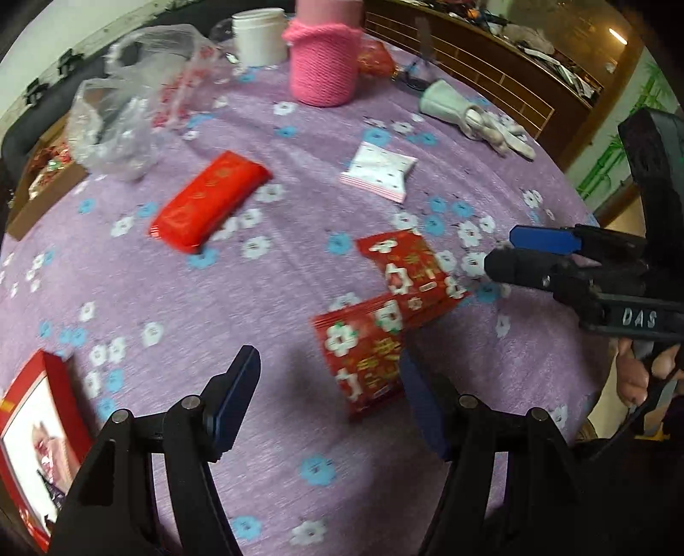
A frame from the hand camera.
The spot at pixel (171, 301) is how far from the camera?
Answer:
about 17.3 centimetres
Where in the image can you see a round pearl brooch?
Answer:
I can't see the round pearl brooch here.
Locate a round table with one point.
Answer:
(266, 295)
Locate the long red bar and estimate the distance from the camera (centimeters).
Answer:
(209, 198), 19.1 centimetres
Range to the spot at pixel (281, 317)?
Answer:
about 17.4 centimetres
Locate a red snack packet with one point.
Answer:
(364, 354)
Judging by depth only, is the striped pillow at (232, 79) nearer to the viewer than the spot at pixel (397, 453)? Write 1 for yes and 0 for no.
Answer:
This photo doesn't show any striped pillow.
